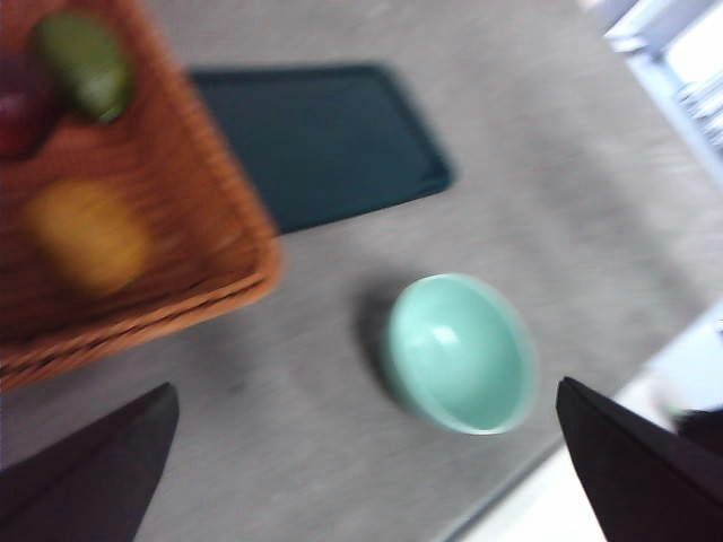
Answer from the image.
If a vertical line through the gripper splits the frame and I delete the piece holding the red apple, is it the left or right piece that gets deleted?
left
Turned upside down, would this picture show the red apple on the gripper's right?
yes
